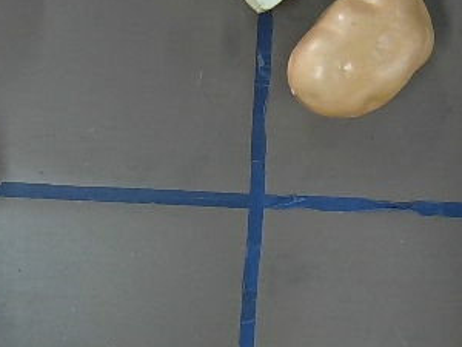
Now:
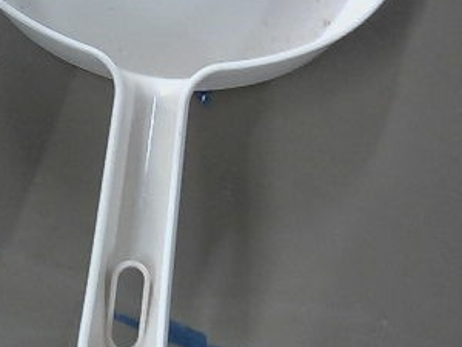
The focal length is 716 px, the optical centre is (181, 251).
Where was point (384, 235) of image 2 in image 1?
[70, 68]
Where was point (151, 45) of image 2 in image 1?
out of view
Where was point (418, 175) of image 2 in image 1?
[79, 15]
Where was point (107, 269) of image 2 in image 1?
out of view
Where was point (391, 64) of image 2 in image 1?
out of view
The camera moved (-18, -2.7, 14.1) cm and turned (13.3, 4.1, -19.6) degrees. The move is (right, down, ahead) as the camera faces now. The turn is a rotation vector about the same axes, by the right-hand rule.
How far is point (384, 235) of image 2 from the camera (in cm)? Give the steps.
Same point in image 1: (70, 68)
Lens distortion: small
With the camera's turn undone = (70, 68) rotated by (-13.3, -4.1, 19.6) degrees = (61, 200)
Parallax in x = 61 − 384 = -323 px
Pixels from centre = 61 − 181 = -120 px
Depth = (focal length × move right − pixels from centre × move ahead) / parallax = (716 × (-18) − (-120) × 14.1) / (-323) = (-12888 − (-1692)) / (-323) = -11196 / (-323) = 34.7 cm
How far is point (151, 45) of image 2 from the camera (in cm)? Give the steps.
Same point in image 1: out of view, so can't triangulate
Depth ≈ 35.0 cm
